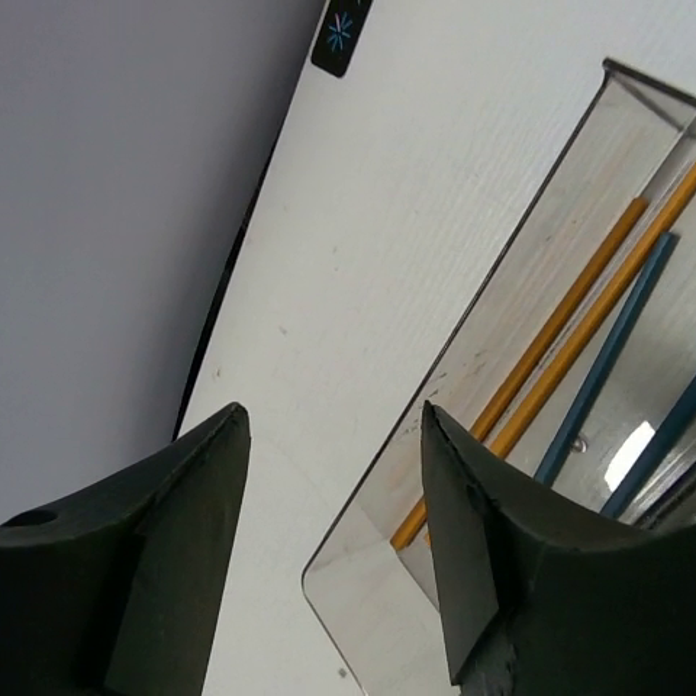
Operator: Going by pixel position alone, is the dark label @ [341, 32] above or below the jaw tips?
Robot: Above.
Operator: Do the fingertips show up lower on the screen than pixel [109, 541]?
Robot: No.
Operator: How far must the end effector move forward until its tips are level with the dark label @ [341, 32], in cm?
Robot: 24.4 cm.
